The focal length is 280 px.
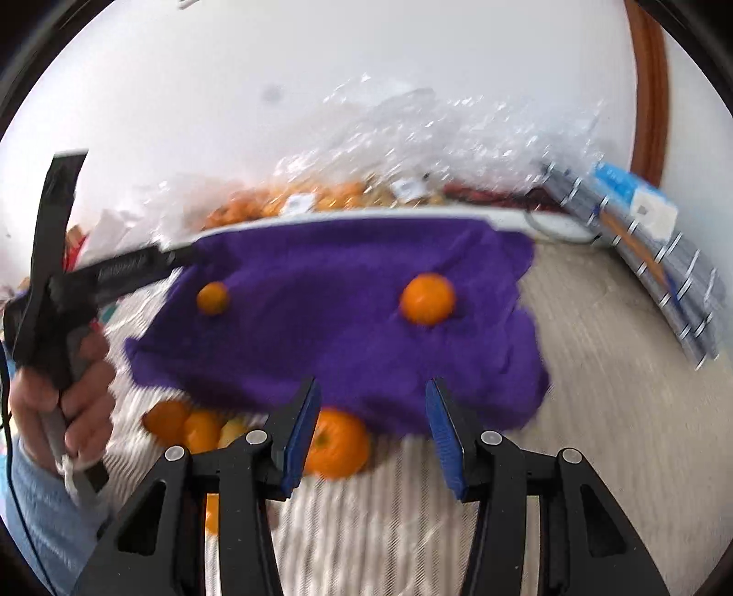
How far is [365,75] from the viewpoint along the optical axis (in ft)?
1.041

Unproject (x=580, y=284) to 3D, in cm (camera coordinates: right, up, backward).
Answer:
(21.6, 2.8, -23.5)

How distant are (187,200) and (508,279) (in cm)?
40.6

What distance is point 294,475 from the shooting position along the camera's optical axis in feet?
0.216

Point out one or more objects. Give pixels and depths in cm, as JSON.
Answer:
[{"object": "smaller orange", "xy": [213, 298], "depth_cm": 24.7}, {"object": "striped bedding", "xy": [595, 412], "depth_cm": 14.6}, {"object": "towel", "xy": [321, 330], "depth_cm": 23.1}]

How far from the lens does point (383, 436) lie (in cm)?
16.6

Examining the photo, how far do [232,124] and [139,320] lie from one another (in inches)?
13.99

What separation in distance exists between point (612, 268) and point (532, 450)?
25.7 cm

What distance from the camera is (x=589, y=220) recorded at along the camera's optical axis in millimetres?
238

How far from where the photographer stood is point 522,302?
0.230 m

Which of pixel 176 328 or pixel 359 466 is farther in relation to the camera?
pixel 176 328

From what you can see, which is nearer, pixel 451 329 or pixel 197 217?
pixel 451 329

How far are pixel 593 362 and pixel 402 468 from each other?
170mm

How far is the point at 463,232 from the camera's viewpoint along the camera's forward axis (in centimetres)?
26.6

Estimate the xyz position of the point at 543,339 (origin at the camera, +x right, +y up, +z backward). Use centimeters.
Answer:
(13.9, -2.3, -19.9)

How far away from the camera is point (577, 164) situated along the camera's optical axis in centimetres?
31.8

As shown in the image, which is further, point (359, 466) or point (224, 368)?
point (224, 368)

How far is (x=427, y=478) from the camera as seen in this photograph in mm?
144
